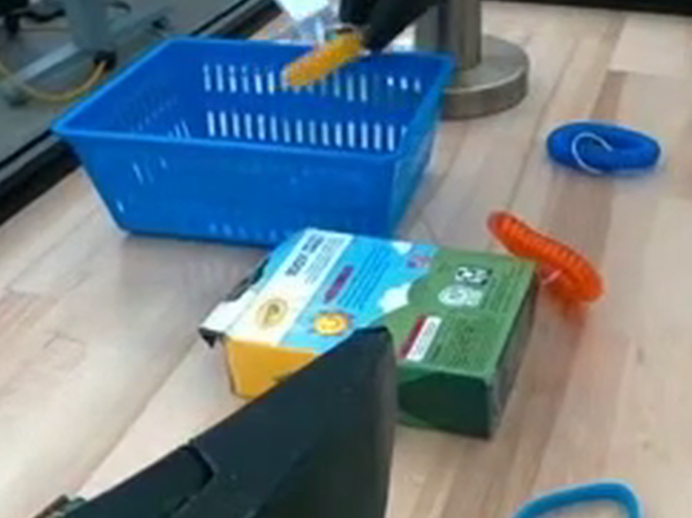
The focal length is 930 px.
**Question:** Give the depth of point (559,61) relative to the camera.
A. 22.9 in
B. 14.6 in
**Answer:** A

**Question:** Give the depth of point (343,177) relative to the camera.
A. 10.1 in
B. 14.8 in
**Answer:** B

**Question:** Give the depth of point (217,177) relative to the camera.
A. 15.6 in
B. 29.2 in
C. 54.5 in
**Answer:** A

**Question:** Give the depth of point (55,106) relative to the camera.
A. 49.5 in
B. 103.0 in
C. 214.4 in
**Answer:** B

